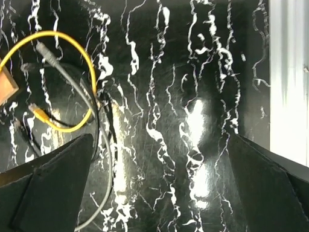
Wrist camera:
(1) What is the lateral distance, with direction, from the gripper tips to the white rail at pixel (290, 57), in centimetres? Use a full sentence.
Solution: The side offset from the fingertips to the white rail at pixel (290, 57) works out to 18.3 cm to the right.
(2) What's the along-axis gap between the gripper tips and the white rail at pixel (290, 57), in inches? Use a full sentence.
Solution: The fingertips would come level with the white rail at pixel (290, 57) after a forward move of 7.3 in.
